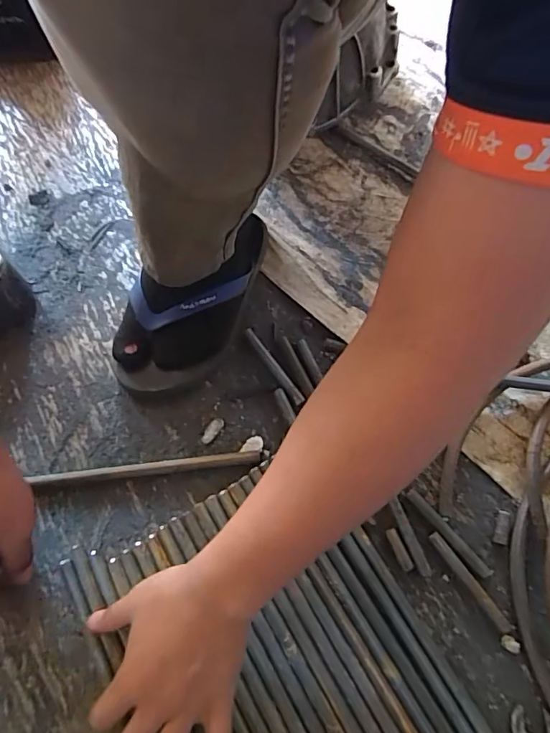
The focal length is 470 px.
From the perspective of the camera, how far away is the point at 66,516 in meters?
0.423

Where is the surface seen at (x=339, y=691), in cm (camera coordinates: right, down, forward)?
(4.9, 24.8, 35.8)

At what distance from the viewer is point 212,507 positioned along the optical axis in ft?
1.382

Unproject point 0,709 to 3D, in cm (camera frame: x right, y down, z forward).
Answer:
(-20.9, 26.2, 35.7)

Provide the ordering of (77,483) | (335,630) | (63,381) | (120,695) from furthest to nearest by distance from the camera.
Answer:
1. (63,381)
2. (77,483)
3. (335,630)
4. (120,695)

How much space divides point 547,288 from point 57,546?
16.45 inches

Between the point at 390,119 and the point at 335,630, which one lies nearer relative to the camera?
the point at 335,630

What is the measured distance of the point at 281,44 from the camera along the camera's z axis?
179mm

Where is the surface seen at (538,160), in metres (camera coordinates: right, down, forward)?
(0.090, -0.071, 0.161)

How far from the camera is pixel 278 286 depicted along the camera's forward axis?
53.8 cm

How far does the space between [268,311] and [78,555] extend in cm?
30.2

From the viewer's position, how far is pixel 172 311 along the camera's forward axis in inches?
18.38

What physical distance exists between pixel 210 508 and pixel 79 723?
181mm

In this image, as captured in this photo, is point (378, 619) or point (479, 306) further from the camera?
point (378, 619)

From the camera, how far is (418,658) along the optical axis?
1.212 ft

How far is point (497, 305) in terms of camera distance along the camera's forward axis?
213mm

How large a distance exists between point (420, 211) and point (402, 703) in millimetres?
355

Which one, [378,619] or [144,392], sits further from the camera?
[144,392]

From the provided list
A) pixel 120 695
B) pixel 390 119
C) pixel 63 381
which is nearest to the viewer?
pixel 120 695

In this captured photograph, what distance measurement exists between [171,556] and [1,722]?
167mm

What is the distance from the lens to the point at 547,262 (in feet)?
0.653

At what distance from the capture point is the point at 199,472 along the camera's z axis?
1.458 feet

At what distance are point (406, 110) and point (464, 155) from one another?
0.598 metres
